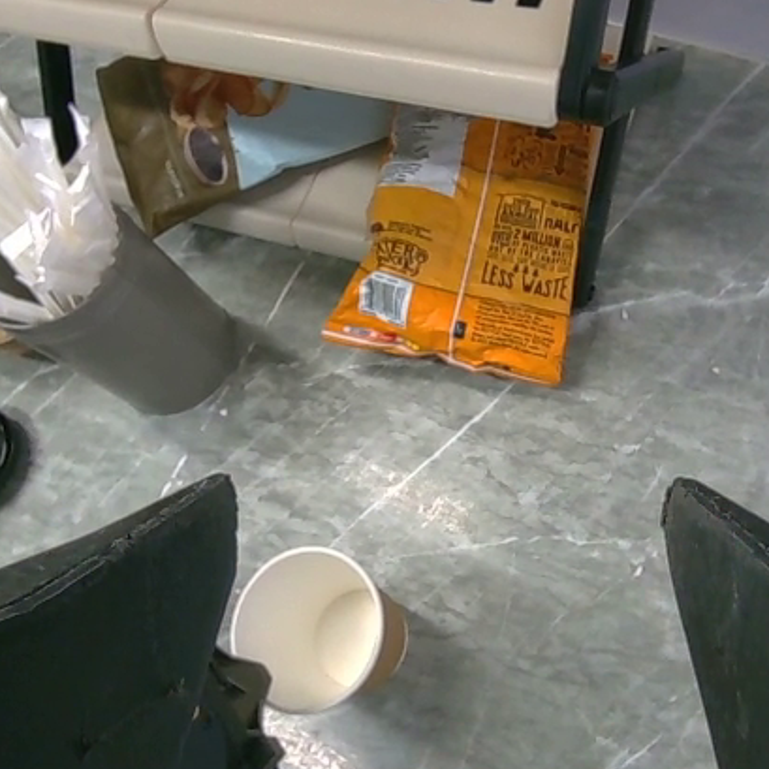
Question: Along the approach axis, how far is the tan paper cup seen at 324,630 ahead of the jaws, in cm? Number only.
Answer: 11.8

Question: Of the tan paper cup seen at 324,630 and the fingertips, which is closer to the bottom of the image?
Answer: the tan paper cup seen at 324,630

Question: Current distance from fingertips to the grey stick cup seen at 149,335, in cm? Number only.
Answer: 41.0

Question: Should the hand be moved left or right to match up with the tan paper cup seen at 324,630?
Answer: left

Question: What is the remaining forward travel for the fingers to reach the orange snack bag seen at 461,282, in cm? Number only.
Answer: 30.9

